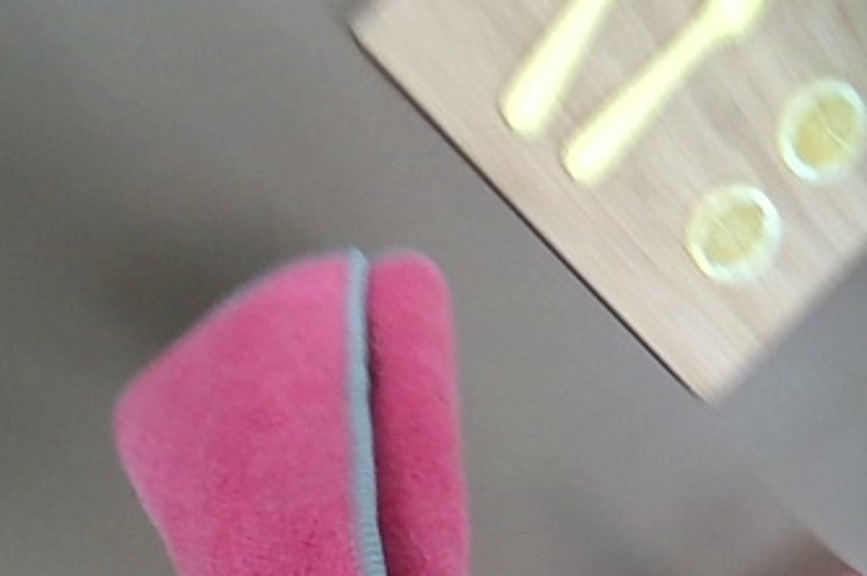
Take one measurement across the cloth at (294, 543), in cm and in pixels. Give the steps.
True span ≈ 6.4 cm
Edges: (169, 554), (469, 530)
Span in the image = √((469 − 169)² + (554 − 530)²) = 301 px
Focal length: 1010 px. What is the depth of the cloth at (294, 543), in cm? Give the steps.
Distance = focal length × true span ÷ span in the image = 1010 × 6.4 ÷ 301 = 21.5 cm
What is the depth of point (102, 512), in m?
0.59
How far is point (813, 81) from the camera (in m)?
0.59
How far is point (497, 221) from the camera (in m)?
0.58
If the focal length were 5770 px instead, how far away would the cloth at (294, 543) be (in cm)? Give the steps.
Distance = focal length × true span ÷ span in the image = 5770 × 6.4 ÷ 301 = 122.7 cm
